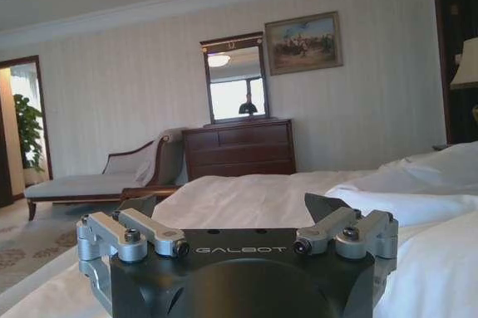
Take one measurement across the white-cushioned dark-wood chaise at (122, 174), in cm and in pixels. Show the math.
True span ≈ 188.6 cm
Edges: (29, 214), (182, 150)
Span in pixels = sqrt((182 - 29)^2 + (214 - 150)^2) = 166 px
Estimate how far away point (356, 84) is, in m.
3.505
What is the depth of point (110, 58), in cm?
412.1
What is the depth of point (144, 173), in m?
3.418
